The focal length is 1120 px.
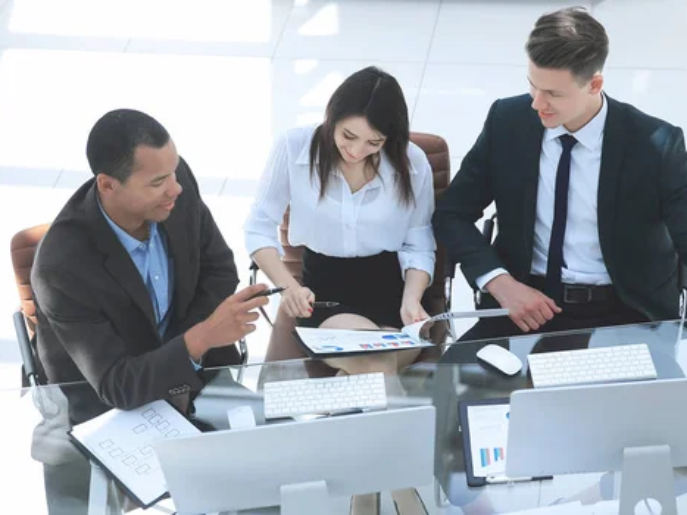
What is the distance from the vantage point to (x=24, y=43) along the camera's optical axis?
5664 millimetres

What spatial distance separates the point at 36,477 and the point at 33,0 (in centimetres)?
407

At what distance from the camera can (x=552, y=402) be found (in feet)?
7.05

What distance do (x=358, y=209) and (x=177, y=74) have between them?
8.19 feet

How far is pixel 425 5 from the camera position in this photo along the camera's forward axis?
5806 millimetres

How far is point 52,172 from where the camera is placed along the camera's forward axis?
4826 millimetres

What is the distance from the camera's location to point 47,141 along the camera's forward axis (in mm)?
5006

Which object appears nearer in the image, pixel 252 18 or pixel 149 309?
pixel 149 309

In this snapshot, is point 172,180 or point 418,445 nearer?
point 418,445

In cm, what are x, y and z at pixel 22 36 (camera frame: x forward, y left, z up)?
(572, 162, 112)

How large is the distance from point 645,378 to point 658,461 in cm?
45

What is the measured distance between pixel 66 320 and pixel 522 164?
50.3 inches

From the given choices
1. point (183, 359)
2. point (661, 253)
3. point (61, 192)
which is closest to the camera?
point (183, 359)

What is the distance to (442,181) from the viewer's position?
3347 mm

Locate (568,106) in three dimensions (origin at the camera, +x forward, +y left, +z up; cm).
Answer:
(290, -58, 39)

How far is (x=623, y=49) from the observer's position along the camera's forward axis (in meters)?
5.40

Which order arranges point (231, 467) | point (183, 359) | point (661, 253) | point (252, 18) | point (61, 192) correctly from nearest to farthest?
point (231, 467) → point (183, 359) → point (661, 253) → point (61, 192) → point (252, 18)

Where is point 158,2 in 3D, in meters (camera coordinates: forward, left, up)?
(5.95, 0.98, 1.35)

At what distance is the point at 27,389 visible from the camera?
2.68 meters

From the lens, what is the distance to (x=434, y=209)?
326cm

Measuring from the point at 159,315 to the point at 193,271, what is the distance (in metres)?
0.15

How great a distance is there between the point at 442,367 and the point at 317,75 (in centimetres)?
283
